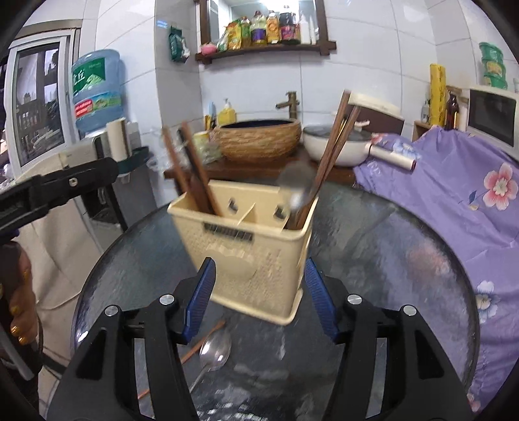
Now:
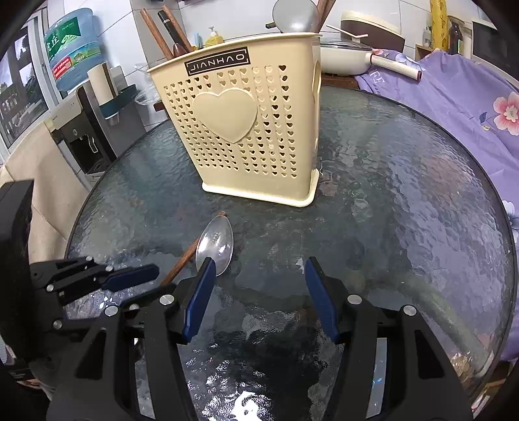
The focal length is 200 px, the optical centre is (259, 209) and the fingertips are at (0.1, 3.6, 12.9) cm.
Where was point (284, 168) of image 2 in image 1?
[272, 301]
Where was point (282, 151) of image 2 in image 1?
[271, 292]
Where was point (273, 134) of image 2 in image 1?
[266, 284]
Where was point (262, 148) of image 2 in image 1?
[257, 289]
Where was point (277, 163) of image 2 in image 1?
[267, 298]
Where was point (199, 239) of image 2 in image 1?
[203, 343]
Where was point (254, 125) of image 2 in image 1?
[252, 276]
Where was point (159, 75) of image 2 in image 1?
[181, 221]
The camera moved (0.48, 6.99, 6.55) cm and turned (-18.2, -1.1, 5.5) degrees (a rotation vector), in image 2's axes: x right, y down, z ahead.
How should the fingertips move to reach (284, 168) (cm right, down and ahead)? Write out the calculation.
In image 1: (272, 301)
Lens distortion: too large to triangulate
Estimated depth ≈ 17.4 cm
Right of the camera = (x - centre x) * depth / focal length = (284 - 259) * 17.4 / 200 = 2.2 cm
Down from the camera = (y - centre y) * depth / focal length = (168 - 209) * 17.4 / 200 = -3.6 cm
From the fingertips = (right, down, depth) - fingertips = (2.2, -3.6, 17.4) - (0.1, 3.6, 12.9) = (2.1, -7.2, 4.5) cm
Would the fingertips close on that exact spot? no
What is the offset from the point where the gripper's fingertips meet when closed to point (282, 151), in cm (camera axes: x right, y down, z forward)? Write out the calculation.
In image 1: (271, 292)
Lens distortion: too large to triangulate
Estimated depth ≈ 15.8 cm
Right of the camera ≈ 1.9 cm
Down from the camera ≈ -4.8 cm
From the fingertips = (right, down, depth) - fingertips = (1.9, -4.8, 15.8) - (0.1, 3.6, 12.9) = (1.8, -8.4, 2.9) cm
Would the fingertips close on that exact spot? no
